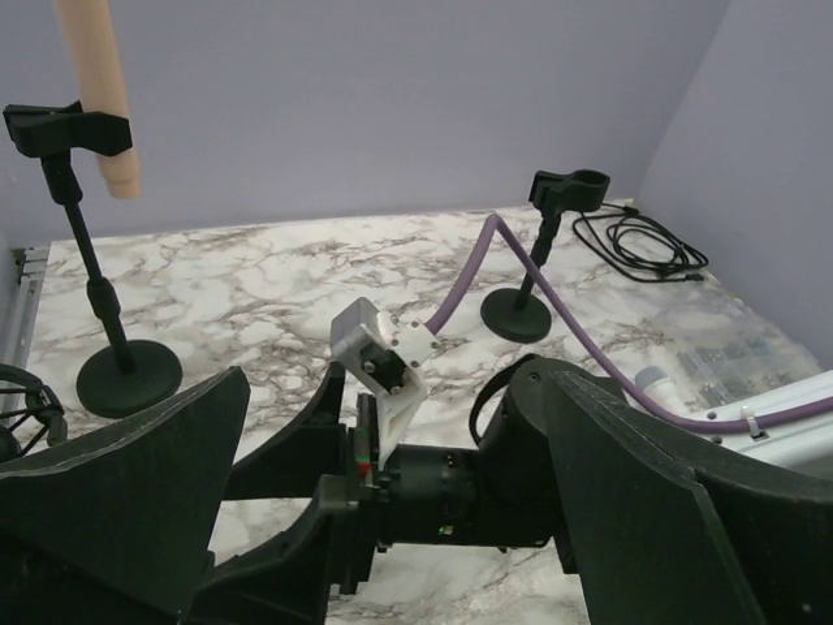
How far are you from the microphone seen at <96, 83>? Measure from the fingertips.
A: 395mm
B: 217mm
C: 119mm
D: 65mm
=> A
